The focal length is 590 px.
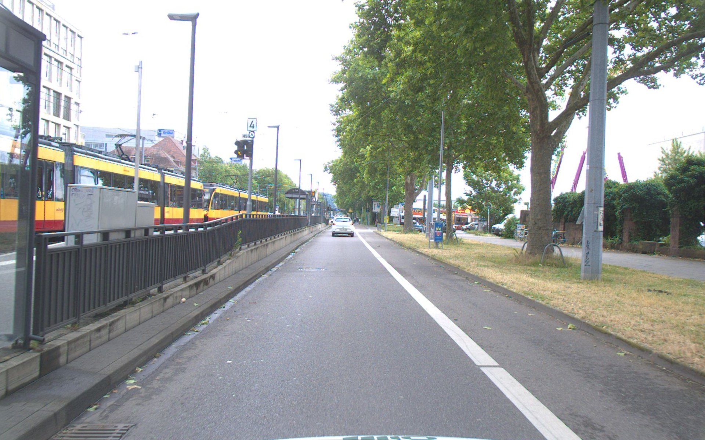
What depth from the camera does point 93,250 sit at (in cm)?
618

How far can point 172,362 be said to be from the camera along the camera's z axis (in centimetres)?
630

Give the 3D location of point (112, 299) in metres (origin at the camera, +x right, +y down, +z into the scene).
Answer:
(-2.84, 0.92, 6.87)

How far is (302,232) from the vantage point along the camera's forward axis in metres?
38.8

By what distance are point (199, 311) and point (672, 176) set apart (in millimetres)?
25444

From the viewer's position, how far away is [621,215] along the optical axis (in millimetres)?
32527

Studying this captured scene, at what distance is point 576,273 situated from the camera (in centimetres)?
1687

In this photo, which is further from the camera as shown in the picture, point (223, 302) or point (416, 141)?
point (416, 141)

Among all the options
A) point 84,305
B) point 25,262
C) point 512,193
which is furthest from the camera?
point 512,193

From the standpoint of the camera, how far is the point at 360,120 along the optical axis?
33970 millimetres

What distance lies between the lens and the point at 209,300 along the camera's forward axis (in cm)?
990

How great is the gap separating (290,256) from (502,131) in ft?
49.5

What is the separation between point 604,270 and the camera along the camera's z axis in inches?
711

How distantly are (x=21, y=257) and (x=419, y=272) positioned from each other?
13.3 metres

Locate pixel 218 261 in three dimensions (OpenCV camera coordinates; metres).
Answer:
(-3.02, 0.94, 12.83)

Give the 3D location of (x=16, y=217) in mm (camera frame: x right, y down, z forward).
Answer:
(-2770, 13, 4801)

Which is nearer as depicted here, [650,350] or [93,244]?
[93,244]

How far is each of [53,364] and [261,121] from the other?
14.4m

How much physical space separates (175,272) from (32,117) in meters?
4.75

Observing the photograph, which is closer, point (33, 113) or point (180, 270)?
point (33, 113)

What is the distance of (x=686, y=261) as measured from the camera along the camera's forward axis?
23.5m

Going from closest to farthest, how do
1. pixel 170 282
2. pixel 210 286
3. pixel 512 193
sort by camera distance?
pixel 170 282
pixel 210 286
pixel 512 193

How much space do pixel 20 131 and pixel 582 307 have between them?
8.28 m
